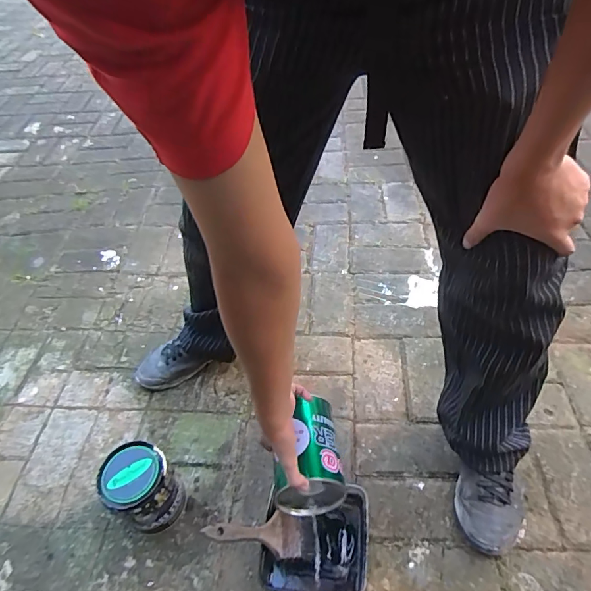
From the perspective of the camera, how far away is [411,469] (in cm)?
80.0

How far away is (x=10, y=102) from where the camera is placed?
2128mm

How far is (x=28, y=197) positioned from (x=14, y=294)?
1.781 ft

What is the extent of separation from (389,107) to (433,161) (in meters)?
0.085

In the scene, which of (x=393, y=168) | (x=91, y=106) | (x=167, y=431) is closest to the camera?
(x=167, y=431)

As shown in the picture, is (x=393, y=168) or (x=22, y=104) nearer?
(x=393, y=168)

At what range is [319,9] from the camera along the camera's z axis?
1.408 feet

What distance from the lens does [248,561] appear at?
71.2cm

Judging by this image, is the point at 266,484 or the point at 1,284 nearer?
the point at 266,484

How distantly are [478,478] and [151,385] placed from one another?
2.149 feet

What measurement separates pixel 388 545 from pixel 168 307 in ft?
2.454

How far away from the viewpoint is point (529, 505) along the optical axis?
2.429 feet

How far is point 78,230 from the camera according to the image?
1.402 meters

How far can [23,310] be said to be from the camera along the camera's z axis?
115.9 cm

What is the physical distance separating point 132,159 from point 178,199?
1.266ft

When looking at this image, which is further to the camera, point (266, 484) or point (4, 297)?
point (4, 297)

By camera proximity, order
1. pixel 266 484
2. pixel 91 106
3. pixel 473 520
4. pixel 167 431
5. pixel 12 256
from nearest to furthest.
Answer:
pixel 473 520, pixel 266 484, pixel 167 431, pixel 12 256, pixel 91 106

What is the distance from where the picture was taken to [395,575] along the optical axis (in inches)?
27.09

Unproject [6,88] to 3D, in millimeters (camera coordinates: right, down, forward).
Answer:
(-1477, -1057, 2257)

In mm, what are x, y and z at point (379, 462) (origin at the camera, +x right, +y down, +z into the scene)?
(155, 309, 818)

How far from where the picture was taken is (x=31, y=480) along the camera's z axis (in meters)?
0.838

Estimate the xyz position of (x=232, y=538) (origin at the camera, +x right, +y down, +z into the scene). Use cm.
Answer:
(-9.3, 36.0, 65.5)

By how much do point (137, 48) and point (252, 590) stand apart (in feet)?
2.461
